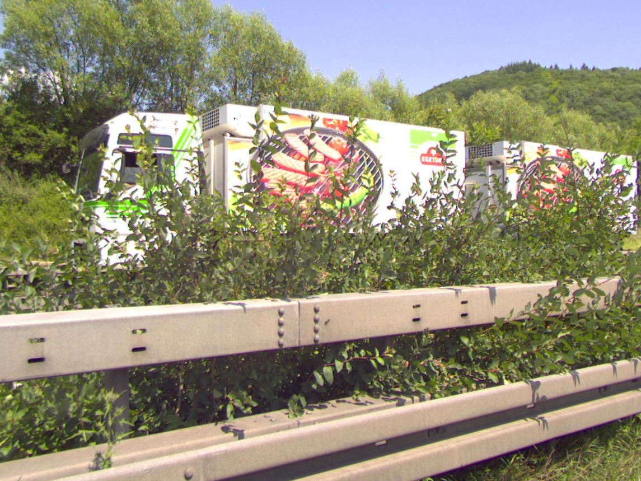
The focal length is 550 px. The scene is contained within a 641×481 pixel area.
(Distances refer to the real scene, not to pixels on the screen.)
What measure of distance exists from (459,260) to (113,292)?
2095 millimetres

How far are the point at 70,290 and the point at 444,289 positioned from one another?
221 cm

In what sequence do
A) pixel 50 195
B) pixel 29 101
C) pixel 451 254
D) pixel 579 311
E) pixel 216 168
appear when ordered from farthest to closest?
pixel 29 101
pixel 50 195
pixel 216 168
pixel 579 311
pixel 451 254

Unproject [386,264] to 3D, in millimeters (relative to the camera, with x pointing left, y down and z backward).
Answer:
(-307, 111, -2719)

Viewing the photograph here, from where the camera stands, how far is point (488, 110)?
39.2 meters

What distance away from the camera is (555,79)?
3500mm

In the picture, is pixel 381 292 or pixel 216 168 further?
pixel 216 168

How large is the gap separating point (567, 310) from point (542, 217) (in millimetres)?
852

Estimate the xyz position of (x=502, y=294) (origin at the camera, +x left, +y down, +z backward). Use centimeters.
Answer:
(-93, 27, -302)

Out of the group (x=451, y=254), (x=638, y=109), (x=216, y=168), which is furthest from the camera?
(x=638, y=109)

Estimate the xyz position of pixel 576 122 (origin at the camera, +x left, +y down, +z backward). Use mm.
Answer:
(-21136, -9516, -48760)

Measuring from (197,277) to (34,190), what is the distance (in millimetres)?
21866

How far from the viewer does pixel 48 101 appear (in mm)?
24708

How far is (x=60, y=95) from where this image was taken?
25.2 metres

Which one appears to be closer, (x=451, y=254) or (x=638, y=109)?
(x=451, y=254)

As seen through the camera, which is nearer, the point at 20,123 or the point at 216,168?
the point at 216,168

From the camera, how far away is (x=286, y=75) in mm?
2428

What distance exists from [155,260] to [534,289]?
6.76ft

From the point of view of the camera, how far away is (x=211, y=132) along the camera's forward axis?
1117cm

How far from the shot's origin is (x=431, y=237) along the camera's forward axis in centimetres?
305

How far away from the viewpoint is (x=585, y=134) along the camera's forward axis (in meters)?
51.1

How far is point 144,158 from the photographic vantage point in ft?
7.96

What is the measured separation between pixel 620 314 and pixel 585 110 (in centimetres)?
5290
